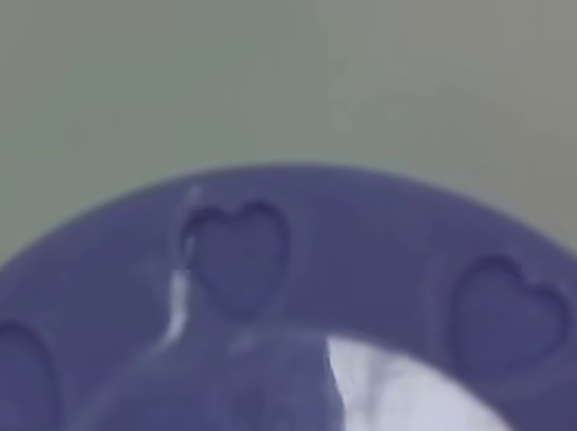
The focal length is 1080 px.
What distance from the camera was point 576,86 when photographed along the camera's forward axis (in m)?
0.166

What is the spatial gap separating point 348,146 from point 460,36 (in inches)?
0.92

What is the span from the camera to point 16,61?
181 millimetres

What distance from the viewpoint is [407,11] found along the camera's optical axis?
17.0cm

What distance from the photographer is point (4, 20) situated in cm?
18.1

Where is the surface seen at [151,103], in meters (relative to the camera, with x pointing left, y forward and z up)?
(0.022, 0.176, 0.018)

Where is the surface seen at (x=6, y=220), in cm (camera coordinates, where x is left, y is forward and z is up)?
(4.8, 18.1, -0.1)

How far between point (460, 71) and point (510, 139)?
0.013 meters

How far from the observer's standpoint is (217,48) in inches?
6.85

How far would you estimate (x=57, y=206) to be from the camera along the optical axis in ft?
0.591

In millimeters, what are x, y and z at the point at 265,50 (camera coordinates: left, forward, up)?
(4, 173, 26)

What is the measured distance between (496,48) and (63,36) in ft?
0.229

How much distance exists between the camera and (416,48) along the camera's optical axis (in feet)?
0.557

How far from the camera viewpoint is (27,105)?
180mm

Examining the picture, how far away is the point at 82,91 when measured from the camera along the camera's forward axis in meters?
0.178
